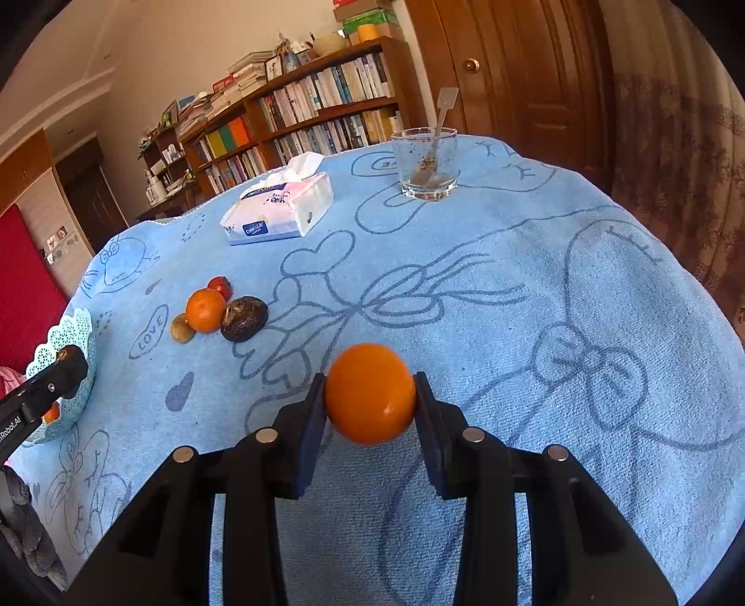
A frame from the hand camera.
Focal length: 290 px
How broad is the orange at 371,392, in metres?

approximately 0.035 metres

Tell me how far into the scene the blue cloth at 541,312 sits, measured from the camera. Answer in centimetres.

approximately 15.4 centimetres

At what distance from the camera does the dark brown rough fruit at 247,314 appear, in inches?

approximately 8.0 inches

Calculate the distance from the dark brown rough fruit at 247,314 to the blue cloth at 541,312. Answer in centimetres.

approximately 20.4 centimetres

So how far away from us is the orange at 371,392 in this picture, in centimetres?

approximately 10.1 centimetres

